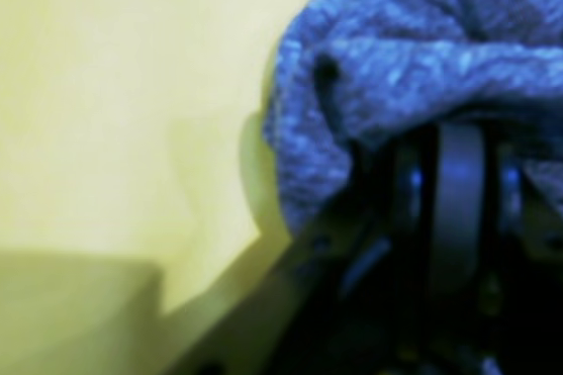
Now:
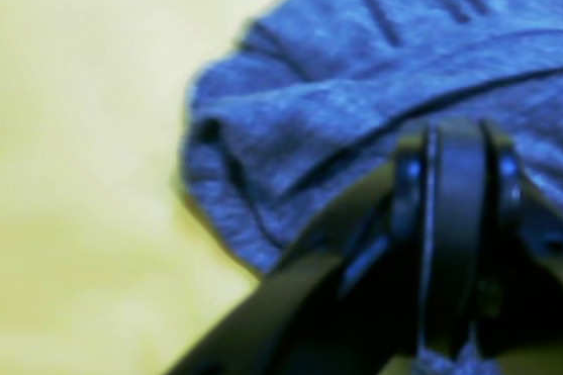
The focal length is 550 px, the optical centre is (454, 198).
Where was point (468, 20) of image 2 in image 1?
out of view
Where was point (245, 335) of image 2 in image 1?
on the gripper
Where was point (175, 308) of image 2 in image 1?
out of view
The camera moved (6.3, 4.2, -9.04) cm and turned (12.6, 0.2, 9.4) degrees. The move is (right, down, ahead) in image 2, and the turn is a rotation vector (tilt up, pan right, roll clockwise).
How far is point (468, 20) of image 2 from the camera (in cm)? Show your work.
Match in image 1: out of view, so can't triangulate
Depth by eye ≈ 22.8 cm
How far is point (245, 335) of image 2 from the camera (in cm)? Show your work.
Match in image 1: it moves with the camera, so can't triangulate
Depth by eye ≈ 6.8 cm
